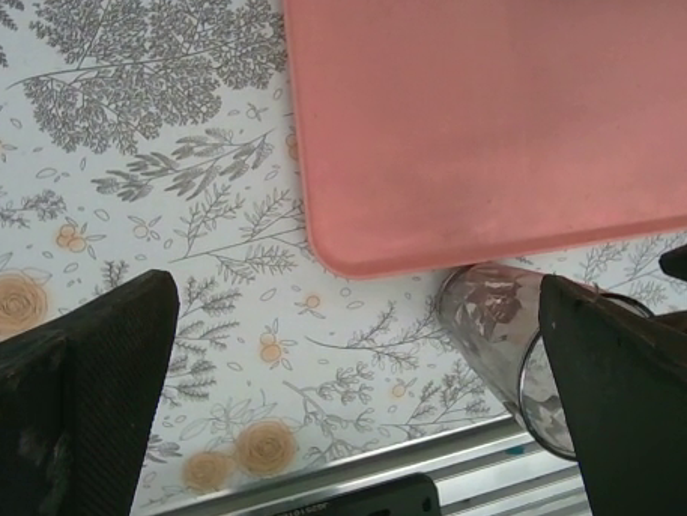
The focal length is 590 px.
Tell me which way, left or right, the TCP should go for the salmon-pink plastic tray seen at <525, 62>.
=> right
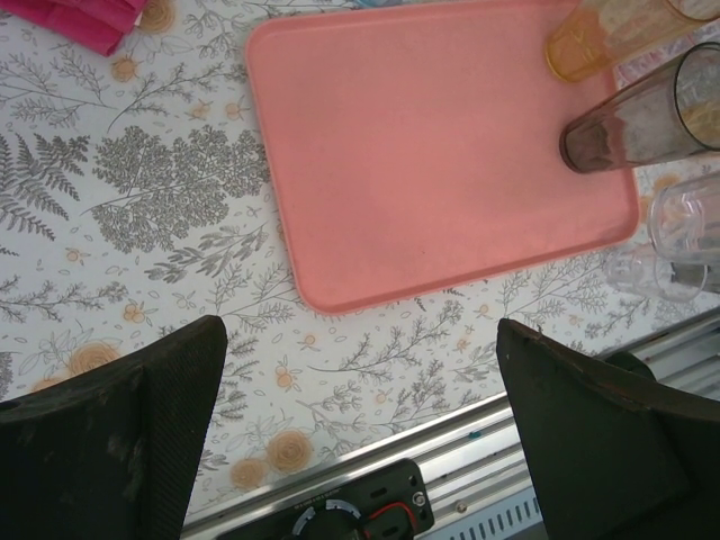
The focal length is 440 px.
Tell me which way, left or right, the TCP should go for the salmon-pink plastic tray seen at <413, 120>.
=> right
